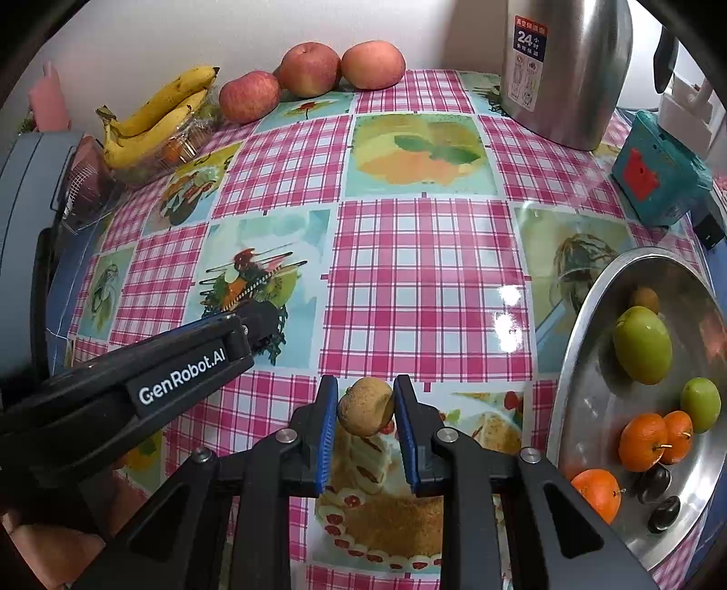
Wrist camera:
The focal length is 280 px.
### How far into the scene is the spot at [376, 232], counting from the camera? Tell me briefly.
Estimated at 17.9 centimeters.

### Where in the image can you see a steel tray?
[586, 327]

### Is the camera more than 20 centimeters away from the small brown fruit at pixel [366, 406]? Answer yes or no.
No

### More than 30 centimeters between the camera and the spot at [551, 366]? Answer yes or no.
No

